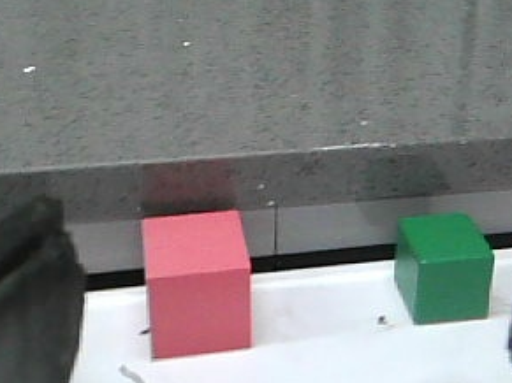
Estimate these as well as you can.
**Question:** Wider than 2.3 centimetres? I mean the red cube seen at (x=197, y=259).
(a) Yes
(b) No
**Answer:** (a) Yes

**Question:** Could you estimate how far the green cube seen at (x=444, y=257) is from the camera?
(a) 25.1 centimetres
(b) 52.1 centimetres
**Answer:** (b) 52.1 centimetres

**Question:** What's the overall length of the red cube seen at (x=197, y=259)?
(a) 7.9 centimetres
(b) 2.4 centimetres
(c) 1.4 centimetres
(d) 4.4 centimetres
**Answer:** (a) 7.9 centimetres

